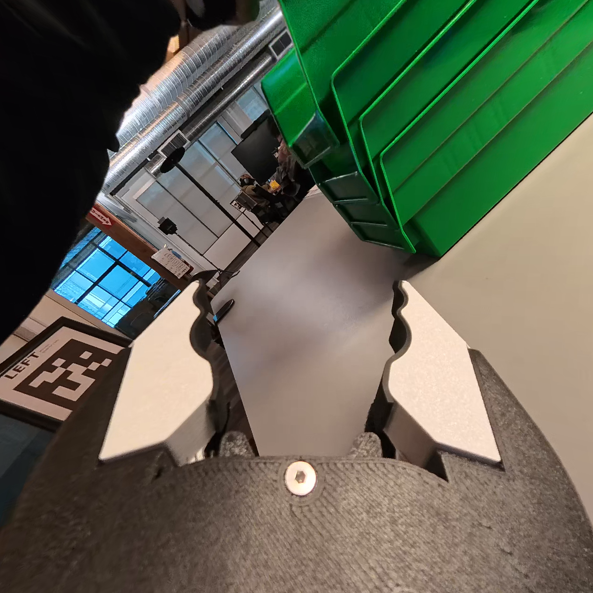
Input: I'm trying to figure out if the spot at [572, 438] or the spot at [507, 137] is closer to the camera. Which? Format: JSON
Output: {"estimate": "spot at [572, 438]"}
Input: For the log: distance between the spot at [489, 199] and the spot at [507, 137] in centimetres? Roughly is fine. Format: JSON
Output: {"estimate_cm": 4}
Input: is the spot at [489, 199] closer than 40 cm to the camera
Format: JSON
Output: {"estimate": true}
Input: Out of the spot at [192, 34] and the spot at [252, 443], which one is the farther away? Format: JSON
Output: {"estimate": "spot at [192, 34]"}
